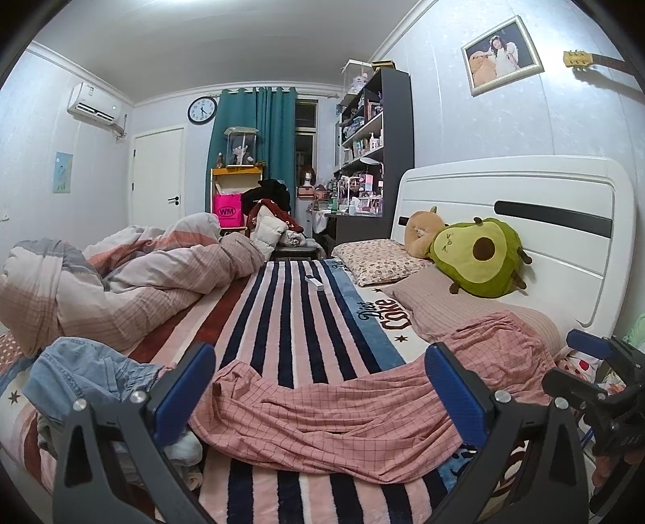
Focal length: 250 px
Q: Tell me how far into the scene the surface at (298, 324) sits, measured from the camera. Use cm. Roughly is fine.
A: 75 centimeters
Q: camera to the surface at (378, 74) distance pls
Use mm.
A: 1469 millimeters
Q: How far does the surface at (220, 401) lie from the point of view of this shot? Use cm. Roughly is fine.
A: 36 centimeters
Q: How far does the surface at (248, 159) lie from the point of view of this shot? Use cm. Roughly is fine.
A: 265 centimeters
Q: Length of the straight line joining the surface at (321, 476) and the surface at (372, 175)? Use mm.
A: 2359 millimeters
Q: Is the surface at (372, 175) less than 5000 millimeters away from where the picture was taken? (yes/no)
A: Yes
